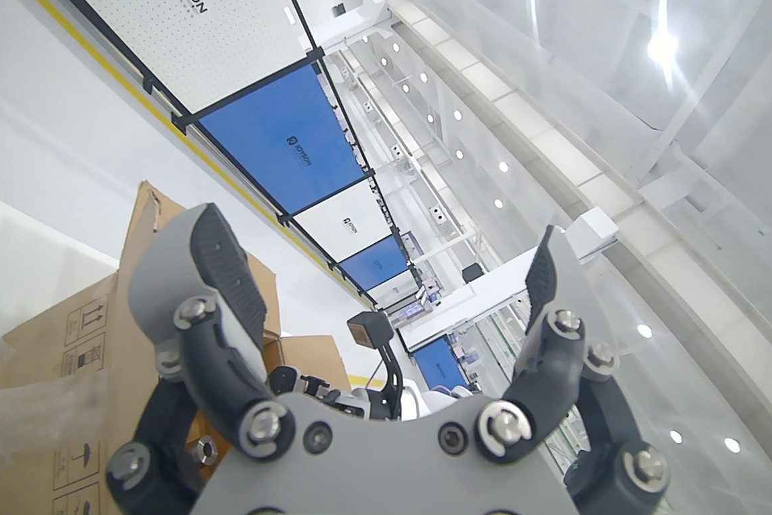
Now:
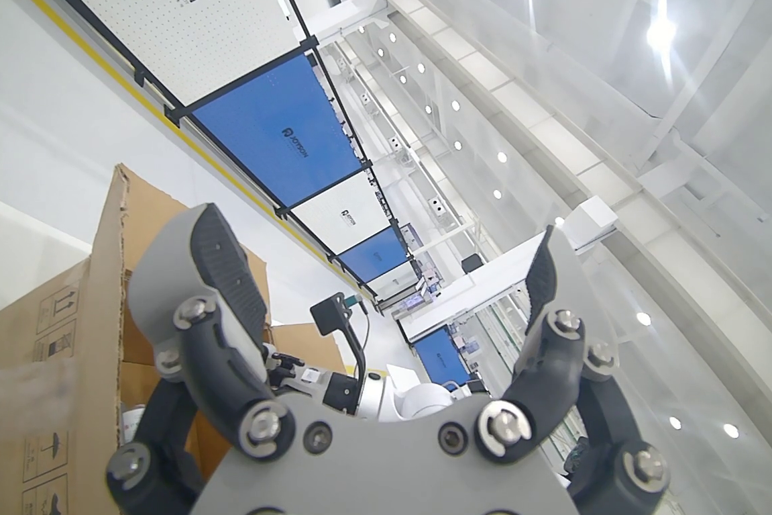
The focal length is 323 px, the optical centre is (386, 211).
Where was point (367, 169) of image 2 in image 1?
[370, 177]
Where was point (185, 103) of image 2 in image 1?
[192, 111]
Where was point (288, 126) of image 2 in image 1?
[293, 134]
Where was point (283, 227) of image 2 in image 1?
[285, 235]
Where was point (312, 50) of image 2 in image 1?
[318, 59]
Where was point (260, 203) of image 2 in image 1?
[263, 210]
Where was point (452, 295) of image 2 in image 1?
[452, 304]
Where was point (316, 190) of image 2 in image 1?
[319, 197]
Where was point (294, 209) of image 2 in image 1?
[296, 216]
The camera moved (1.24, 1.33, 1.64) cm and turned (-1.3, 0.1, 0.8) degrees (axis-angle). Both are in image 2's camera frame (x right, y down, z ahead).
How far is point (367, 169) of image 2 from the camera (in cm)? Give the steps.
Match in image 1: (370, 177)
Lens distortion: small
With the camera's turn undone = (370, 177) rotated by (1.3, -0.1, -0.8) degrees = (369, 170)
Parallax in x = 369 - 367 = 2 px, too small to triangulate
Estimated depth: about 347.6 cm
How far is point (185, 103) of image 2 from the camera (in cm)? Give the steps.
Match in image 1: (192, 111)
Lens distortion: small
With the camera's turn undone = (192, 111) rotated by (1.3, -0.1, -0.8) degrees = (188, 106)
Parallax in x = 188 - 185 = 3 px, too small to triangulate
Estimated depth: about 219.6 cm
